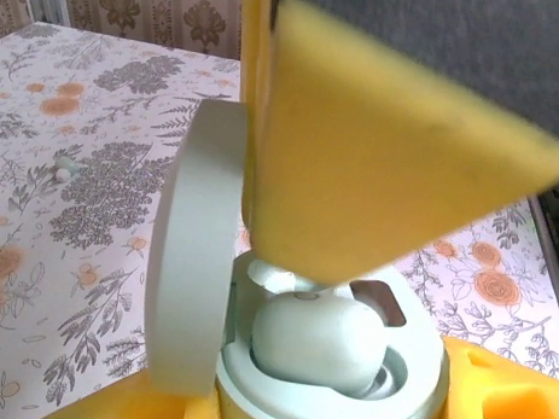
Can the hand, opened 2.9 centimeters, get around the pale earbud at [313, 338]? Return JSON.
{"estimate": true}

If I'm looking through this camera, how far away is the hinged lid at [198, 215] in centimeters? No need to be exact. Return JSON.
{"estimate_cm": 5}

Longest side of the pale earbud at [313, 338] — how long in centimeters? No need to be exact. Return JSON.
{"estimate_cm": 2}

